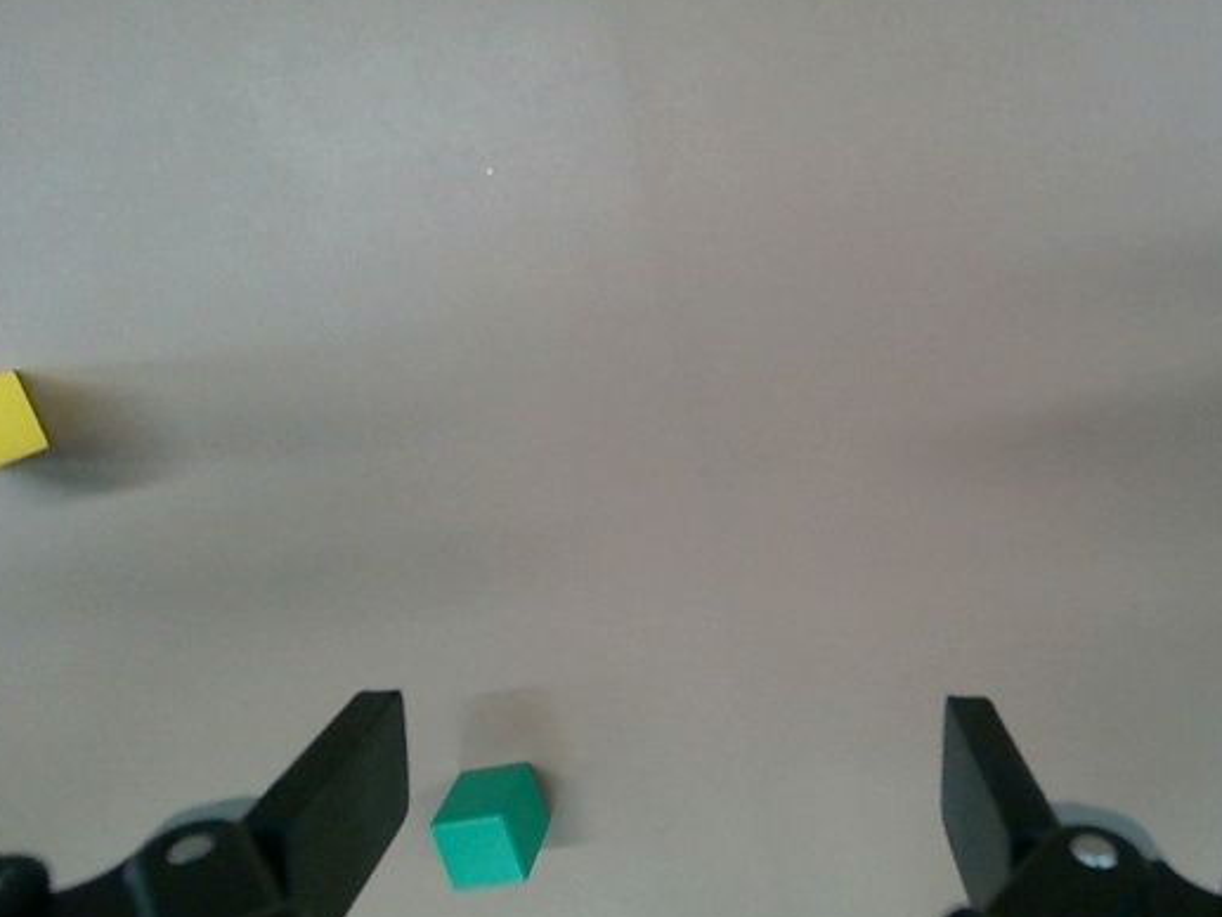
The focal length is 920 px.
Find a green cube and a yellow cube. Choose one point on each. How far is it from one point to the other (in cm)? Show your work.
Green cube: at (492, 826), depth ≈ 53.7 cm
Yellow cube: at (13, 419), depth ≈ 53.1 cm
Gap in the image plane ≈ 36.9 cm
Depth gap = 53.7 - 53.1 = 0.6 cm
Total distance = √(gap in the image plane² + depth gap²) = √(36.9² + 0.6²) = 36.9 cm
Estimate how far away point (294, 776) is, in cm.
12.0
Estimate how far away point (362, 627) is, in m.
0.567
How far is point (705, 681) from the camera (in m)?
0.556
